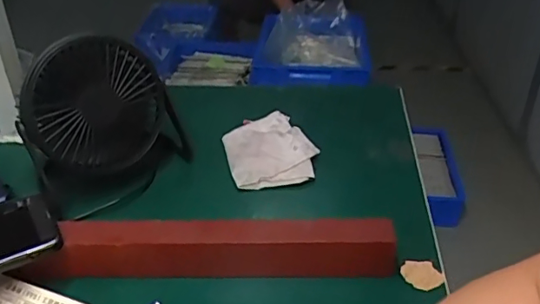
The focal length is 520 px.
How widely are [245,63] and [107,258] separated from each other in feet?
4.38

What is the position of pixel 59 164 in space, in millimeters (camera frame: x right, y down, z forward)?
(-189, 11, 465)

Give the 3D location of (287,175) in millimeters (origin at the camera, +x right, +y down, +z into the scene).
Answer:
(17, 22, 504)

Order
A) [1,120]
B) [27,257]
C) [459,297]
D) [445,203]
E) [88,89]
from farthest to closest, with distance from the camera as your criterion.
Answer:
[445,203] → [1,120] → [88,89] → [27,257] → [459,297]

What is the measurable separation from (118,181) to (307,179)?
0.18 meters

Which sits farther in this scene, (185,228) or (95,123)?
(95,123)

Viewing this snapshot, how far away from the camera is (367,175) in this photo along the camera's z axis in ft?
1.77

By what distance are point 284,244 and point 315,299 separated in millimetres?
60

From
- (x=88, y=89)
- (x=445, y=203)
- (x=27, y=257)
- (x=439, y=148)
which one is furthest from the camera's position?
(x=439, y=148)

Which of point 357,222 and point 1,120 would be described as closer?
point 357,222

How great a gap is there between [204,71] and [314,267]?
138.5 centimetres

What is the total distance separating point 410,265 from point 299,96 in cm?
30.0

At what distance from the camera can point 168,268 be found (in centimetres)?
40.6

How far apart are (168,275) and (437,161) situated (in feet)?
4.56

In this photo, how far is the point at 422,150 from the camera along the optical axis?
1.63m

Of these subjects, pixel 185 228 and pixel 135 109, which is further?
pixel 135 109

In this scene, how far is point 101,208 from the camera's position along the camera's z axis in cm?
48.2

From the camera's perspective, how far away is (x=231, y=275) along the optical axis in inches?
15.98

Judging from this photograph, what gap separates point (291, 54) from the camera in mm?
1551

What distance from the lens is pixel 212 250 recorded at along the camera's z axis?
0.39m

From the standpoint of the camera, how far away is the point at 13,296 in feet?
1.30

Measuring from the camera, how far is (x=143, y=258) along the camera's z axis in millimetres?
401

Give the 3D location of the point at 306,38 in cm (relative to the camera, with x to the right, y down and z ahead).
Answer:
(10.7, -32.7, 149.8)
